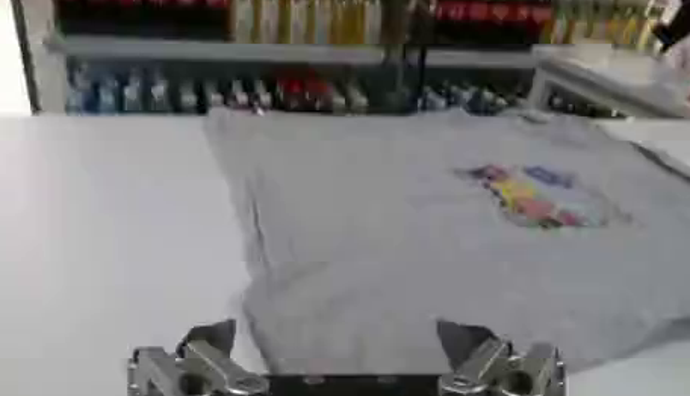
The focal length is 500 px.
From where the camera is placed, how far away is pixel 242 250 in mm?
399

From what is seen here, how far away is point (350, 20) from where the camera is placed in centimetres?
139.7

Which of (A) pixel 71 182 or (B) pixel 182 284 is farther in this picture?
(A) pixel 71 182

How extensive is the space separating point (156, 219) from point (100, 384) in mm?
177

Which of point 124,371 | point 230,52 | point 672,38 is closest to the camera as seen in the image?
point 124,371

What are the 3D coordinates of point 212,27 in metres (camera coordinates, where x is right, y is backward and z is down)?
(-0.356, -1.320, -0.455)

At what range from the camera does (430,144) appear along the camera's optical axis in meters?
0.66

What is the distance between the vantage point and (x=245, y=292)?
0.35m

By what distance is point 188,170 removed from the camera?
51.2cm

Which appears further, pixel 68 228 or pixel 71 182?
pixel 71 182

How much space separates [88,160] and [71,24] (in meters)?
0.91

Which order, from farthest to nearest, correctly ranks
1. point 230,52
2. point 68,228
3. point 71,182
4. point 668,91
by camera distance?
point 230,52, point 668,91, point 71,182, point 68,228

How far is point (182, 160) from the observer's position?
0.53m

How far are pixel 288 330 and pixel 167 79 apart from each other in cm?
128.4

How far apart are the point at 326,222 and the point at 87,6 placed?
3.552ft

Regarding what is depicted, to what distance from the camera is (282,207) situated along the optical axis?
0.47 m

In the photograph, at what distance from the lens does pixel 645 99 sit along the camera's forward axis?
1.11m

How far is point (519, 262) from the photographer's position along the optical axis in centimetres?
43.5

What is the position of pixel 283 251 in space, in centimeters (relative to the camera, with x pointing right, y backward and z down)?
(-5.1, -40.3, 4.4)

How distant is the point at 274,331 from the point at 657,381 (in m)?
0.25

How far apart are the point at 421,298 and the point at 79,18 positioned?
1.22m

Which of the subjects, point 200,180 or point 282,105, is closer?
point 200,180

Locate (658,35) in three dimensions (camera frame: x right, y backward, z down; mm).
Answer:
(939, -1569, -487)
